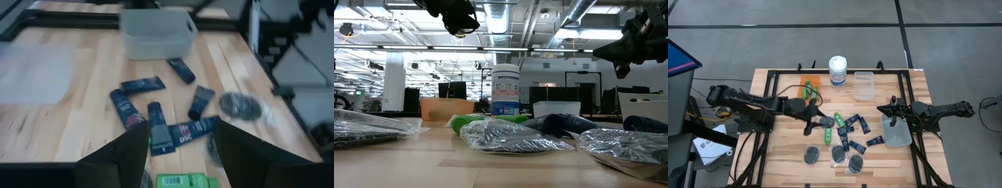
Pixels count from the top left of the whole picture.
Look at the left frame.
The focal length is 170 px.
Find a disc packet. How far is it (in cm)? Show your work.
Position in the image: (240, 104)
Endpoints: (219, 103), (271, 111)
Span in pixels = sqrt((271 - 219)^2 + (111 - 103)^2) = 53 px
Real span ≈ 12.1 cm
Depth = focal length * real span / span in pixels = 170 * 12.1 / 53 = 38.8 cm
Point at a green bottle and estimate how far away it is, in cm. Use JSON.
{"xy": [180, 181], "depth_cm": 25.7}
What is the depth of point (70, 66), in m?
0.438
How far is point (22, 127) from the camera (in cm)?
32.0
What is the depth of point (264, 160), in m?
0.060
